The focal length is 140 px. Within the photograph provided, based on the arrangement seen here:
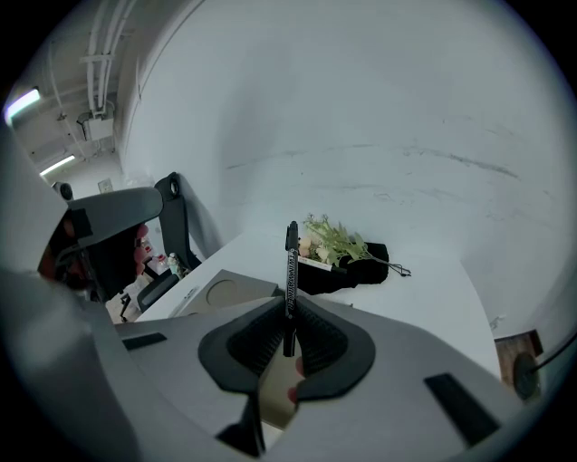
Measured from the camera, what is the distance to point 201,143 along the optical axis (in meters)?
0.534

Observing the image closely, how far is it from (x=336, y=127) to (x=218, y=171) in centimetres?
52.6

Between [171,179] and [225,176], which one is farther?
[171,179]

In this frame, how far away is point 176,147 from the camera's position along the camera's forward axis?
64.3cm

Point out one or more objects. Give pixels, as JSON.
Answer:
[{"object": "black pen", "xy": [291, 267]}]

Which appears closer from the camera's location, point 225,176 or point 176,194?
point 225,176

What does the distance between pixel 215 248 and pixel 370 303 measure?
3.329 ft

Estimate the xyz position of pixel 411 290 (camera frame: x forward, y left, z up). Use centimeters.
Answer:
(25.9, -31.2, -15.2)

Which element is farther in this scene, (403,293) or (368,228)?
(368,228)

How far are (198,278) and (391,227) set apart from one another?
2.146 feet

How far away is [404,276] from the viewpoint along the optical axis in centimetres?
29.8

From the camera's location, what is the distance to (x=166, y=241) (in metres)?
0.893

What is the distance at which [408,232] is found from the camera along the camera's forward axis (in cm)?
32.9

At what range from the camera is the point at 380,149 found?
0.275 m

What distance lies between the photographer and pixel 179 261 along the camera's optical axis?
0.837 m

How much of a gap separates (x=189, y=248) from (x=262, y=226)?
1.965 ft

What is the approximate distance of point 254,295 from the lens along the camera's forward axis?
28.3 cm

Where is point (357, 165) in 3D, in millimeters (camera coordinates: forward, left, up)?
(322, -184, 177)
